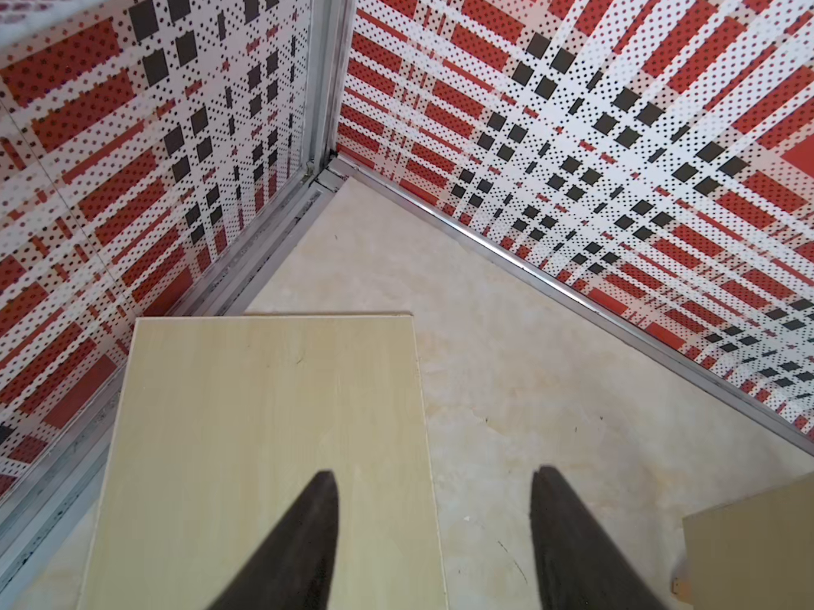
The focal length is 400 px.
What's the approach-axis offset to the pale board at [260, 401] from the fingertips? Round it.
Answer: 10 in
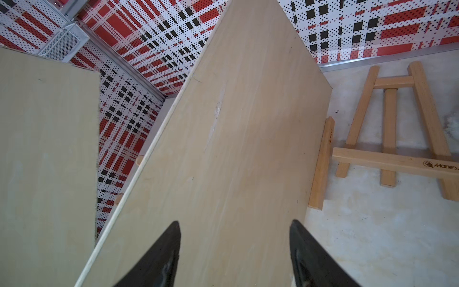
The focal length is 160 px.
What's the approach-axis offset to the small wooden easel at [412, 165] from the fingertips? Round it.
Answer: 7 in
